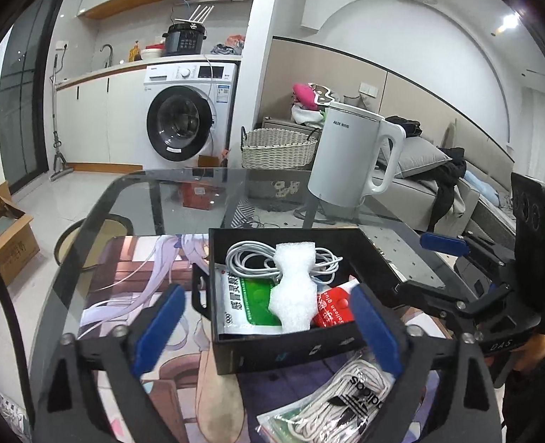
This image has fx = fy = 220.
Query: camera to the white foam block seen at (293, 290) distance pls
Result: about 0.172 m
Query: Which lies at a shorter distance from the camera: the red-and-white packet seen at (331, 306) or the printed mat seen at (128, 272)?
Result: the red-and-white packet
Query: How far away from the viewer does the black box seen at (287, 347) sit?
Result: about 0.135 m
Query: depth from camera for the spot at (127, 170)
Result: about 1.432 m
